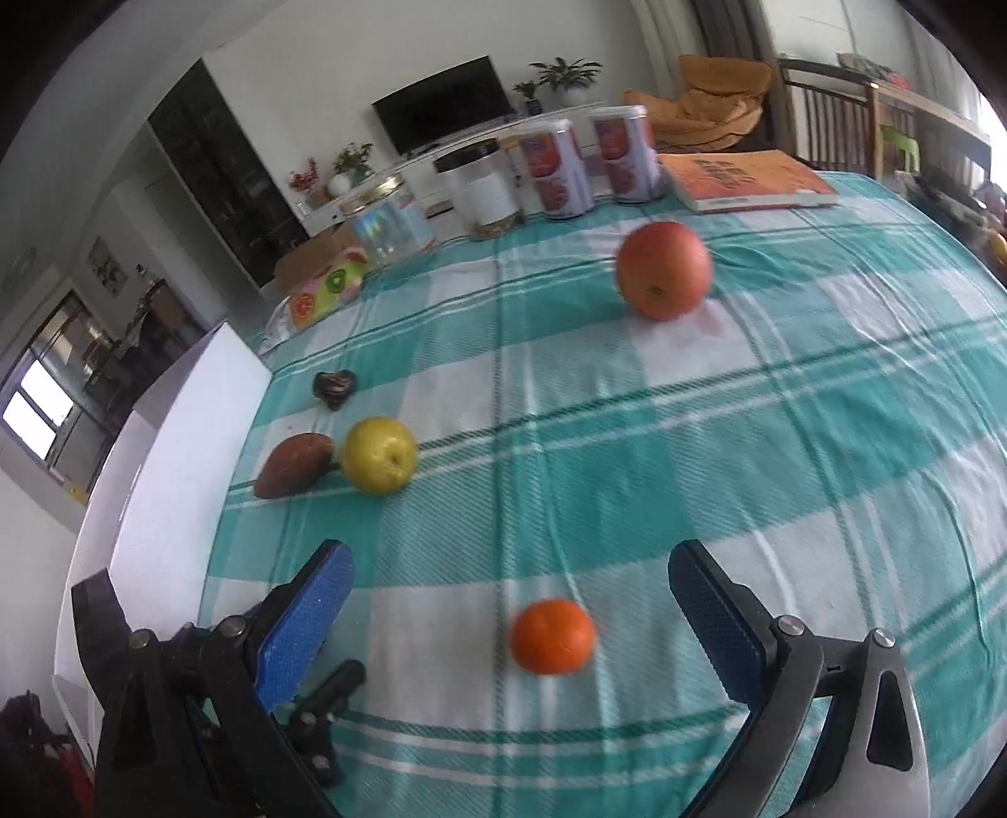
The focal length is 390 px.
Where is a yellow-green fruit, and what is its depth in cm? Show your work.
Location: (379, 450)
Edge pixels: (370, 493), (388, 418)
Apparent size = √((388 − 370)² + (493 − 418)²) = 77 px
Real size ≈ 4.6 cm
Depth = focal length × real size ÷ apparent size = 390 × 4.6 ÷ 77 = 23.3 cm
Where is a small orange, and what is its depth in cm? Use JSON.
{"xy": [554, 632], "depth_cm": 13.5}
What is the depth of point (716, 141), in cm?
110.3
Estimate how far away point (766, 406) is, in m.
0.18
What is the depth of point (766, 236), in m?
0.27
